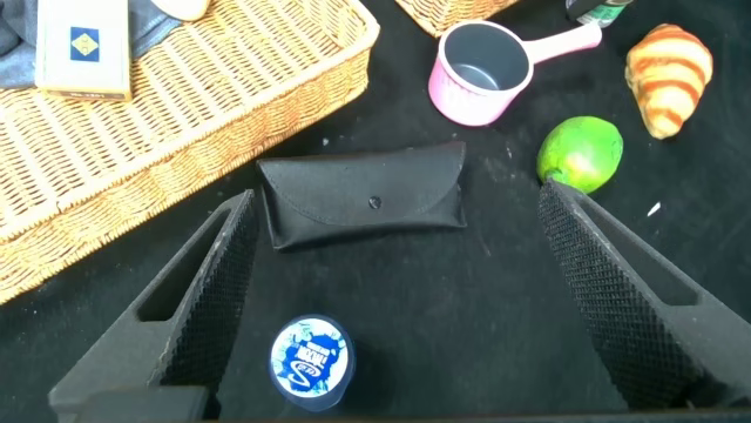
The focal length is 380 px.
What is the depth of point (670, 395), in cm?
7.5
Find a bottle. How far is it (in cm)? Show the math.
Position in the image: (312, 361)
Endpoints: (273, 341), (351, 380)
Apparent size = √((351 - 273)² + (380 - 341)²) = 87 px
Actual size ≈ 4.7 cm
Distance from the camera = focal length · actual size / apparent size = 380 · 4.7 / 87 = 20.5 cm
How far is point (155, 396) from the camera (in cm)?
6.0
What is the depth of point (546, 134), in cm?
38.3
